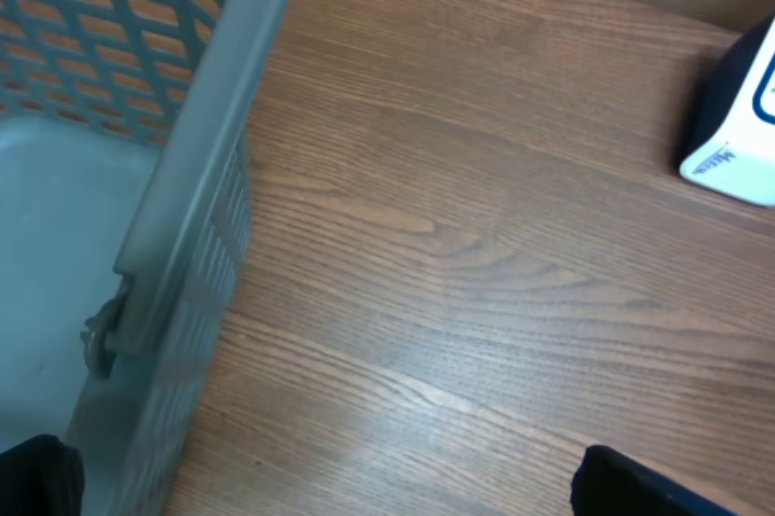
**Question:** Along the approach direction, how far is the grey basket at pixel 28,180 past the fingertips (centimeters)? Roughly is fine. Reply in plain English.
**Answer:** Along the tool axis, the grey basket at pixel 28,180 sits beyond the tool tip by 32 centimeters.

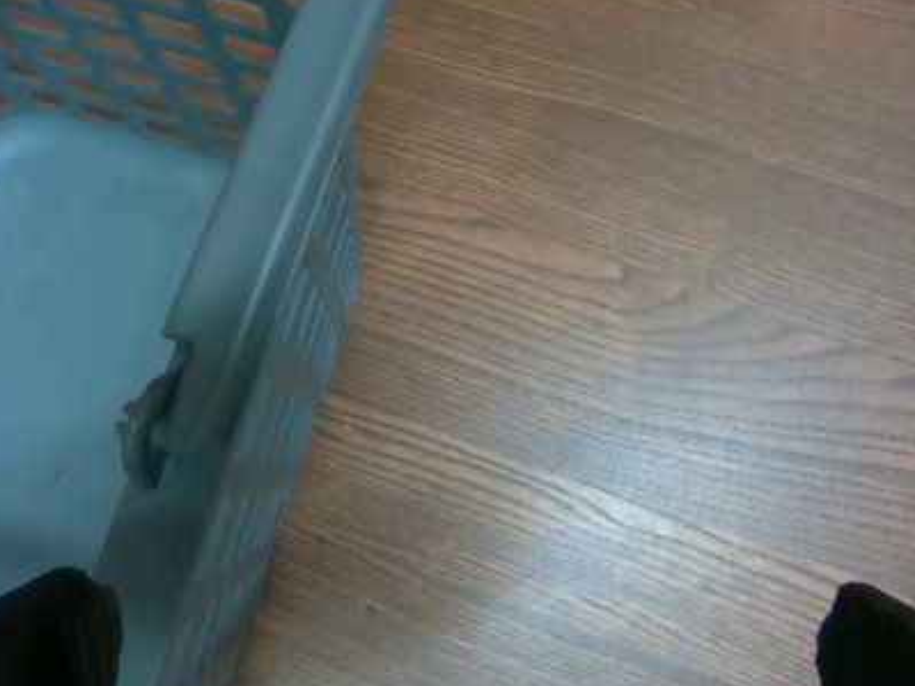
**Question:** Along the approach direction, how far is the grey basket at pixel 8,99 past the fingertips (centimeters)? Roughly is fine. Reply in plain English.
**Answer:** Along the tool axis, the grey basket at pixel 8,99 sits beyond the tool tip by 34 centimeters.

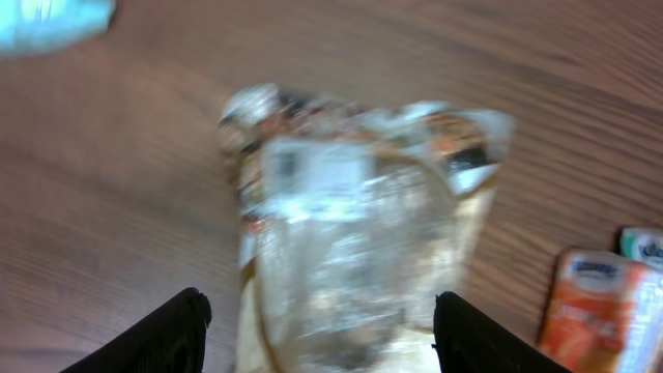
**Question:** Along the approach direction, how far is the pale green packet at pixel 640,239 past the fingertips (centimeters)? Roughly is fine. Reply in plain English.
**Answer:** Along the tool axis, the pale green packet at pixel 640,239 sits beyond the tool tip by 12 centimeters.

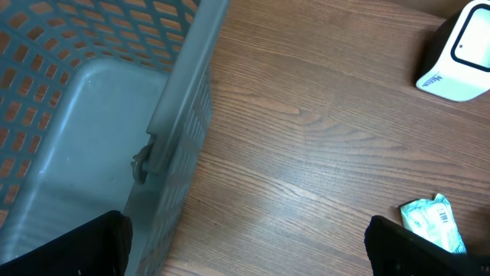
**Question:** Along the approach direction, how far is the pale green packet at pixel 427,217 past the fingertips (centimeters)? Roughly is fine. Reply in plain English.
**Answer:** Along the tool axis, the pale green packet at pixel 427,217 sits beyond the tool tip by 21 centimeters.

